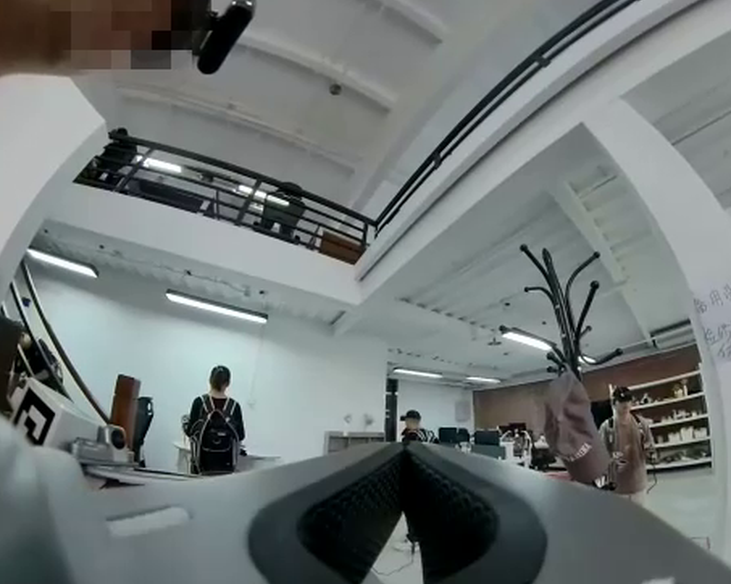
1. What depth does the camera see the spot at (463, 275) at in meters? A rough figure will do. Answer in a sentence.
The depth of the spot at (463, 275) is 2.2 metres.
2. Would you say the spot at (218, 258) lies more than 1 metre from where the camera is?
yep
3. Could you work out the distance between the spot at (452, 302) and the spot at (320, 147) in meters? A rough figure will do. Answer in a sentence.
The distance of the spot at (452, 302) from the spot at (320, 147) is about 3.7 metres.
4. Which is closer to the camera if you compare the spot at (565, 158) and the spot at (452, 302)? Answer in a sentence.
Of the spot at (565, 158) and the spot at (452, 302), the one in front from the camera's view is the spot at (565, 158).
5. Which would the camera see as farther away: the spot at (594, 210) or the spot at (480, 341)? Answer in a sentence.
In terms of distance to the camera, between the spot at (594, 210) and the spot at (480, 341) the larger belongs to the spot at (480, 341).
